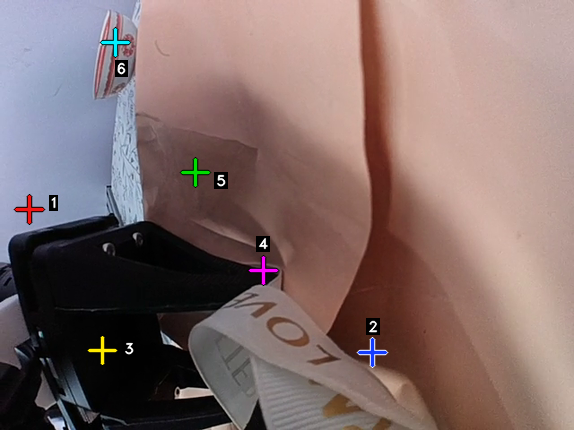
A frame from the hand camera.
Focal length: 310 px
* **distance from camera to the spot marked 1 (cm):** 50.8
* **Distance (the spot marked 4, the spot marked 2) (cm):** 5.0
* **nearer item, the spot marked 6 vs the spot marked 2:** spot marked 2
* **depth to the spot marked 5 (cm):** 12.0
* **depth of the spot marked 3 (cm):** 10.1
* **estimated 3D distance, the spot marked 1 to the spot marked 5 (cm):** 66.2
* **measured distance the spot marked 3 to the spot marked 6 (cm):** 30.6
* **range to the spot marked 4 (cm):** 11.1
